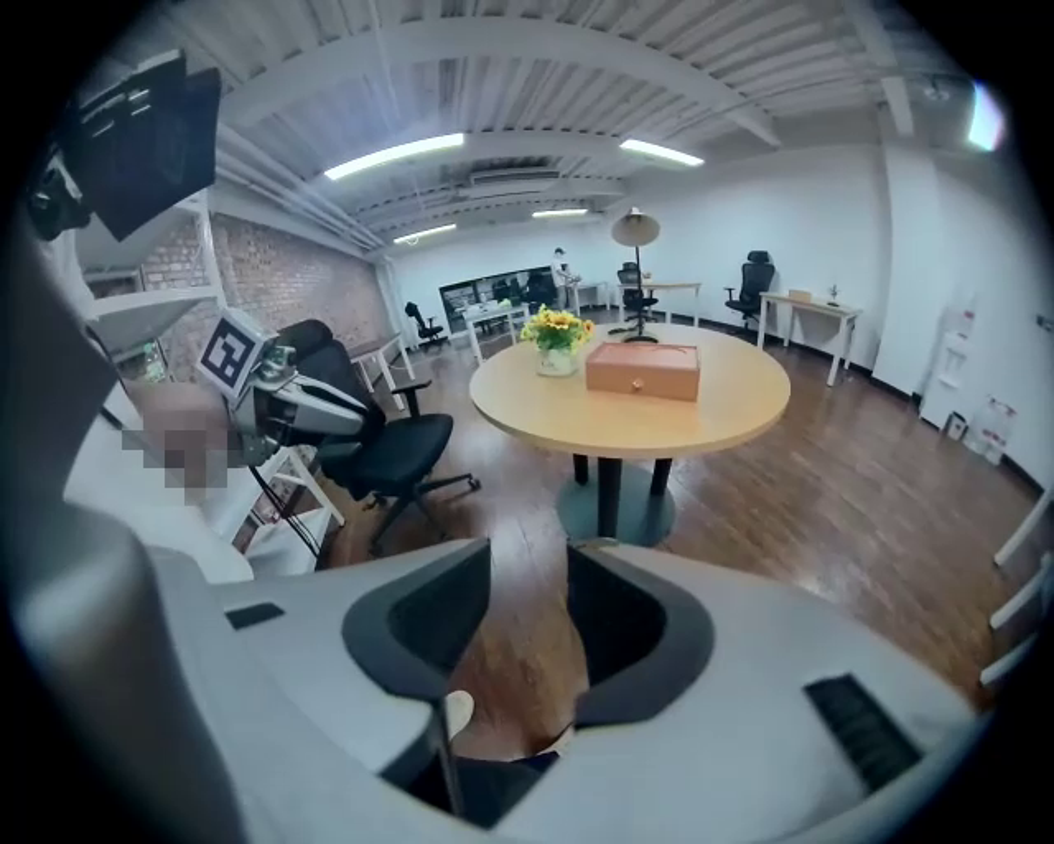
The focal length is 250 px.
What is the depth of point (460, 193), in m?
3.015
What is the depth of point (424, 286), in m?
4.737
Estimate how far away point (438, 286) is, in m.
4.799
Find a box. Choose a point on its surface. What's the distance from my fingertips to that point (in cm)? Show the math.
Where the fingertips would meet: at (513, 532), depth ≈ 10.7 cm
Box: at (643, 371), depth ≈ 47.1 cm
Forward = object depth - fingertip depth = 47.1 - 10.7 = 36.4 cm
Right of the fingertips ≈ 23.7 cm
Down from the fingertips ≈ -14.1 cm
Straight-line distance = √(forward² + right² + down²) = √(36.4² + 23.7² + (-14.1)²) = 45.7 cm
